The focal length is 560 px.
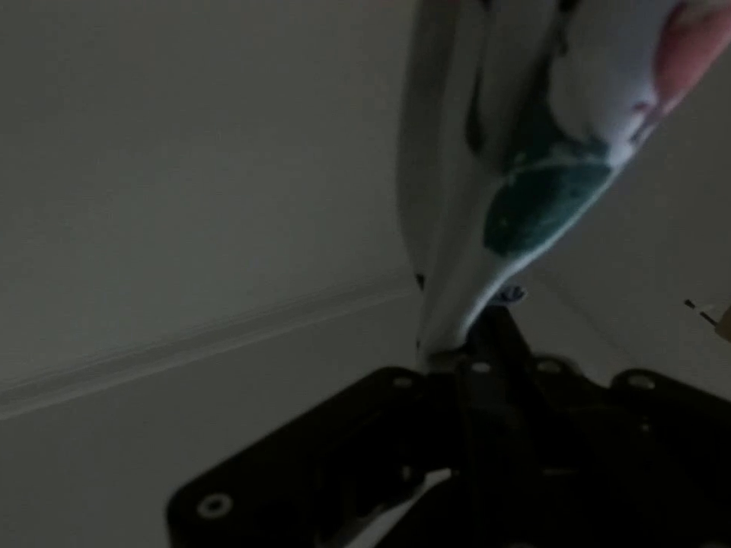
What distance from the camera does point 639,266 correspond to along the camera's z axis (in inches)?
57.55

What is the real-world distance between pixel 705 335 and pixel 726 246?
9.13 inches

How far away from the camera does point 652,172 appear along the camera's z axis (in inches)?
53.39

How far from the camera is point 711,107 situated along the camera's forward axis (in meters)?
1.185

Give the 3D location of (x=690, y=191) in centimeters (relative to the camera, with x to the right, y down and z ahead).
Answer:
(75.2, -19.1, 127.8)

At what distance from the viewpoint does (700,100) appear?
120.6 cm

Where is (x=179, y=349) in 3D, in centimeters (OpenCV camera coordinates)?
(-51.9, 21.2, 157.2)

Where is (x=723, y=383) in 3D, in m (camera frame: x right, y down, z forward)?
(0.855, 0.264, 1.317)

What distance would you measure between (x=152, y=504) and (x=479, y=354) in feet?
4.506

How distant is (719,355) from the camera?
130.8 centimetres

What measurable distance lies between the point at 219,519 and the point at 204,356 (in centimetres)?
157.4

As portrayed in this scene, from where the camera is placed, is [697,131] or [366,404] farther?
[697,131]

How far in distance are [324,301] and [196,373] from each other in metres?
0.414

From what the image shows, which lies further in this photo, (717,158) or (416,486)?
(717,158)

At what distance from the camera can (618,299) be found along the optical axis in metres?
1.550

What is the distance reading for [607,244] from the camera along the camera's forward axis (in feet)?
5.062

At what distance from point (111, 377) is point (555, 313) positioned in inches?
50.99

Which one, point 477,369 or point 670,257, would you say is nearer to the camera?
point 477,369

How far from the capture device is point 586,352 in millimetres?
1595

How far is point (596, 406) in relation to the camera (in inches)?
4.16

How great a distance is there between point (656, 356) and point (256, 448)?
5.275ft
